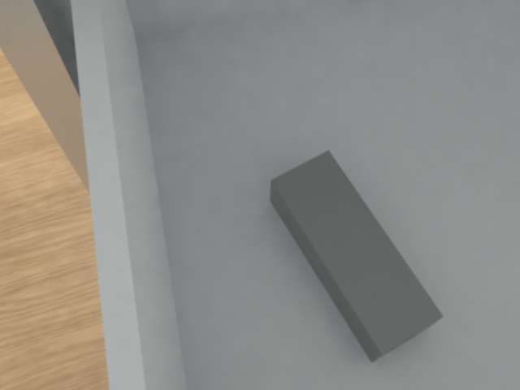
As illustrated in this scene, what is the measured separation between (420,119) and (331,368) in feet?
0.407

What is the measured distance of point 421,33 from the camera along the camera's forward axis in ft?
1.041

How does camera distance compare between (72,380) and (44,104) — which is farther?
(72,380)

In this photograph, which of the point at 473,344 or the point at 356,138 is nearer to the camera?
the point at 473,344

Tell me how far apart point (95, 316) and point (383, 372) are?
40.6cm

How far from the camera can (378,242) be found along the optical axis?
0.820 ft

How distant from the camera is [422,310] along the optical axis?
23.9 centimetres

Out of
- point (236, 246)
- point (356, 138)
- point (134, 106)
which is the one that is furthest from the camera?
point (356, 138)

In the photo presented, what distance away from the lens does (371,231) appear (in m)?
0.252

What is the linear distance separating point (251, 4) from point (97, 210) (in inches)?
7.25

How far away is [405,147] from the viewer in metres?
0.292

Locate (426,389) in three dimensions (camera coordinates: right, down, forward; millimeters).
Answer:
(66, 77, 249)

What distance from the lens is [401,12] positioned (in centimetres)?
32.3

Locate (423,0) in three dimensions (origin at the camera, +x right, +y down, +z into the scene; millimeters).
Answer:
(85, -101, 326)

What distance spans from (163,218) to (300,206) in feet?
0.206

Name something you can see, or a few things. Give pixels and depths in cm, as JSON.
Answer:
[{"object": "block", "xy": [353, 256], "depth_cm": 24.8}]

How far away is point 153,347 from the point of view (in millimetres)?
169

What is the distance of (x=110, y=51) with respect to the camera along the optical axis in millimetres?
193
